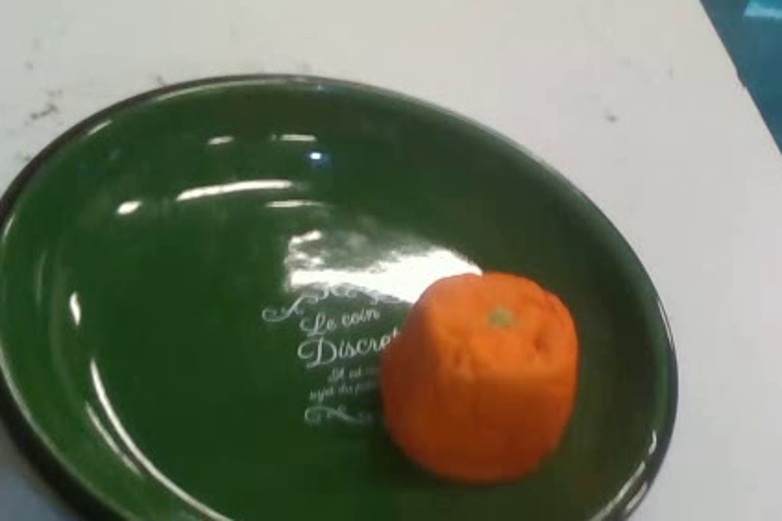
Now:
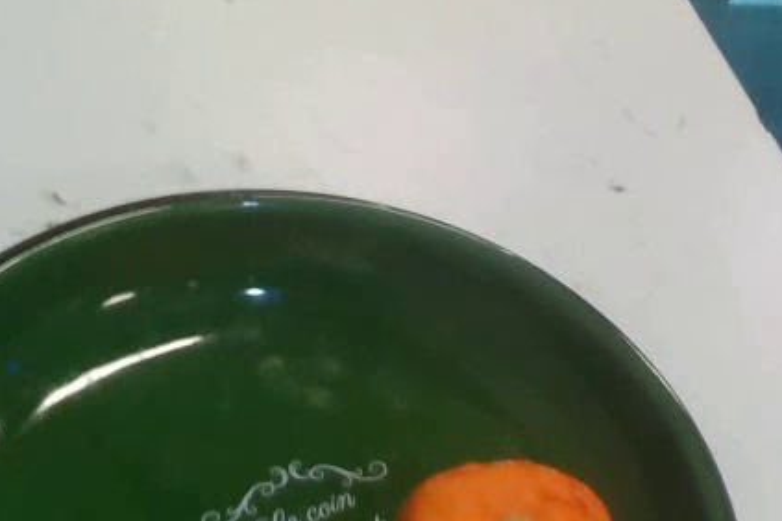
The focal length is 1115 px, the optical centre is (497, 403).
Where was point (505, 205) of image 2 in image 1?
[516, 121]
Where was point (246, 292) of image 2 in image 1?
[307, 155]
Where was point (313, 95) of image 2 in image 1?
[365, 23]
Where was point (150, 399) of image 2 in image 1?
[226, 225]
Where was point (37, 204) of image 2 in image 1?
[145, 82]
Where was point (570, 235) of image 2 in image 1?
[568, 149]
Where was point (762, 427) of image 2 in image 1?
[711, 305]
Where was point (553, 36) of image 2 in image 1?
out of view
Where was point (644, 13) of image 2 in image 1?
out of view
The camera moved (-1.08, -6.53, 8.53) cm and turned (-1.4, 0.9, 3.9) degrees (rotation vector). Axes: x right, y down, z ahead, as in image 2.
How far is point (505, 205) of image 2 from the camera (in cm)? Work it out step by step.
Same point in image 1: (516, 121)
Lens distortion: small
Without the rotation = (516, 121) rotated by (1.4, -0.9, -3.9) degrees = (478, 92)
Parallax in y = 92 - 205 = -113 px
Pixels from centre = 92 - 403 = -311 px
Depth = (focal length · move down - pixels from centre · move ahead) / parallax = (1115 · (-6.53) - (-311) · 8.53) / (-113) = (-7280.95 - (-2652.83)) / (-113) = -4628.12 / (-113) = 41.0 cm
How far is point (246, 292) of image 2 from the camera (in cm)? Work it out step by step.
Same point in image 1: (307, 155)
Lens distortion: small
Without the rotation = (307, 155) rotated by (1.4, -0.9, -3.9) degrees = (270, 140)
Parallax in y = 140 - 292 = -152 px
Pixels from centre = 140 - 403 = -263 px
Depth = (focal length · move down - pixels from centre · move ahead) / parallax = (1115 · (-6.53) - (-263) · 8.53) / (-152) = (-7280.95 - (-2243.39)) / (-152) = -5037.56 / (-152) = 33.1 cm
